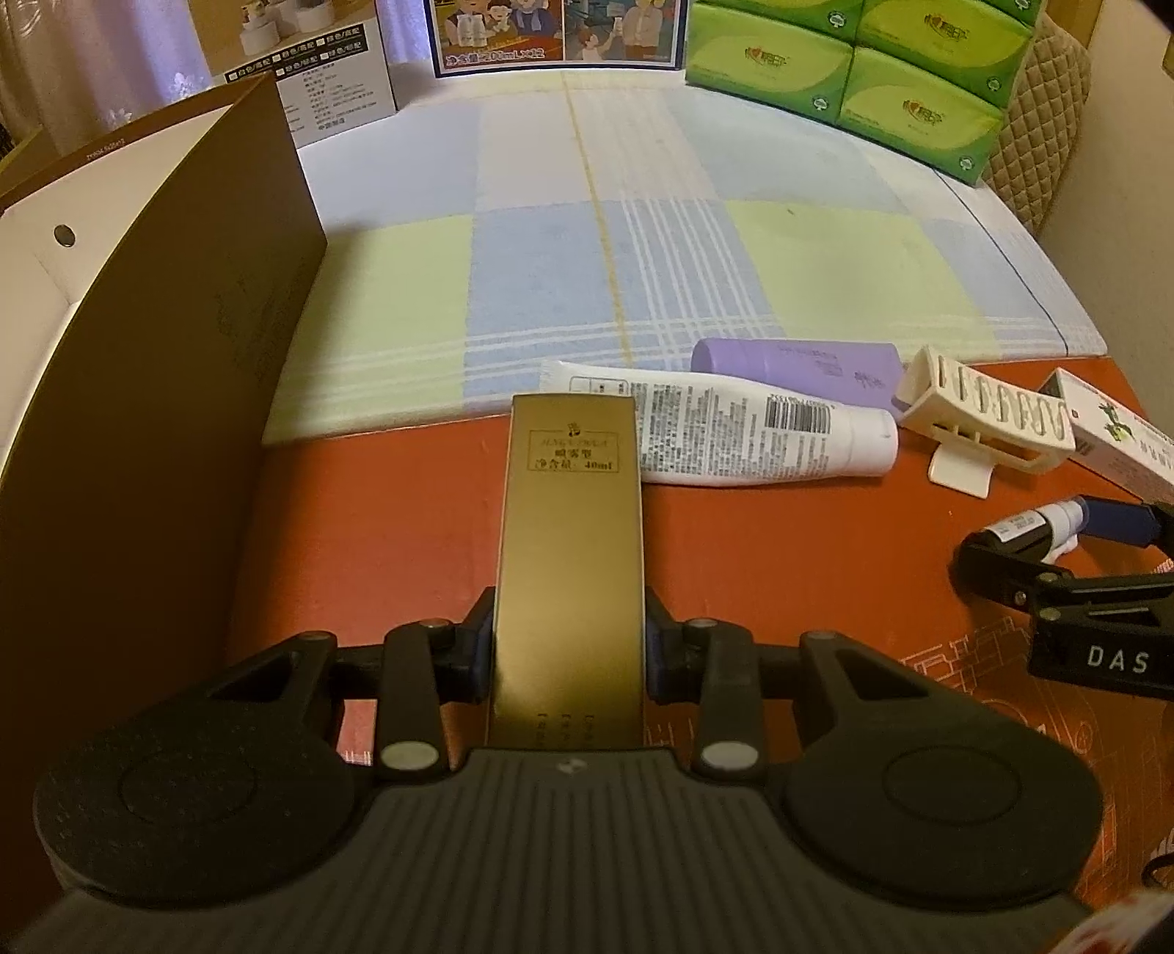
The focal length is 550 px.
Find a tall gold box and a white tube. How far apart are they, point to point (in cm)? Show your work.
Tall gold box: pixel (569, 614), depth ~ 12.1 cm
White tube: pixel (703, 428), depth ~ 19.7 cm
Offset in the image plane ~ 6.8 cm
Depth offset = 19.7 - 12.1 = 7.6 cm
Total distance = sqrt(offset in the image plane**2 + depth offset**2) = sqrt(6.8**2 + 7.6**2) = 10.2 cm
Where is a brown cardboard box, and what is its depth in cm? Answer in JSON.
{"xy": [185, 220], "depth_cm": 14.3}
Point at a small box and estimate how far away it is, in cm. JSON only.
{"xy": [902, 107], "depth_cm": 30.1}
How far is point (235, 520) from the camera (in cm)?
19.2
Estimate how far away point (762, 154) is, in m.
0.322
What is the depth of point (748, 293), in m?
0.254
